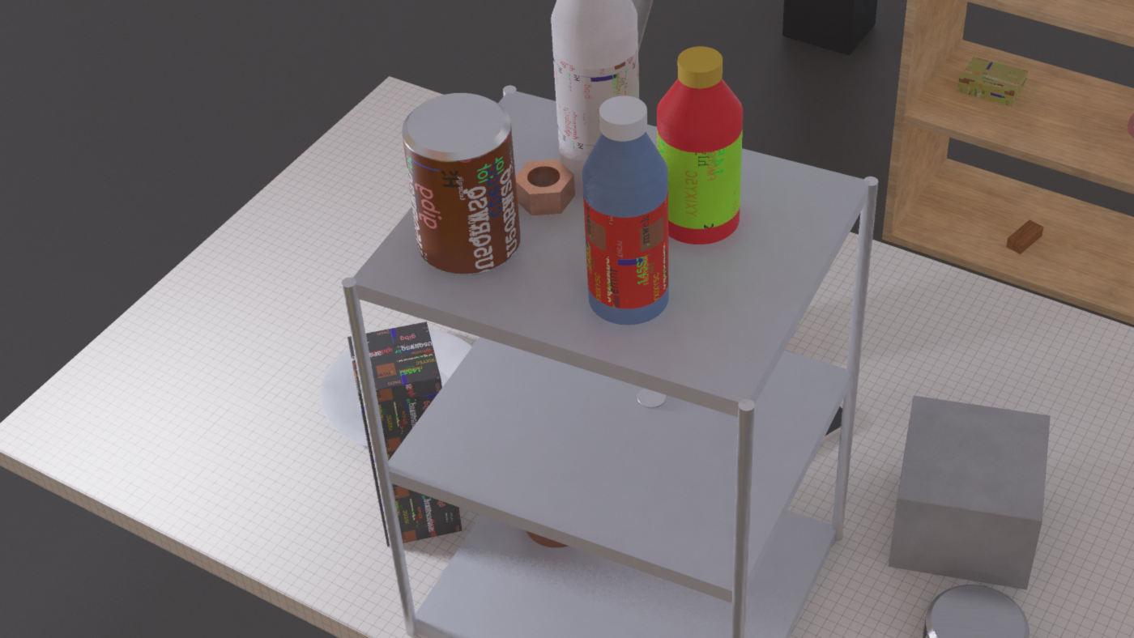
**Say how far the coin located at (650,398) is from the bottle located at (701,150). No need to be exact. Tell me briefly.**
Estimated: 1 foot.

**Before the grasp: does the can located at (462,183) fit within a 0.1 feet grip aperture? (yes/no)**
No.

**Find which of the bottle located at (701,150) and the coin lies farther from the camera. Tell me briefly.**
The coin is farther.

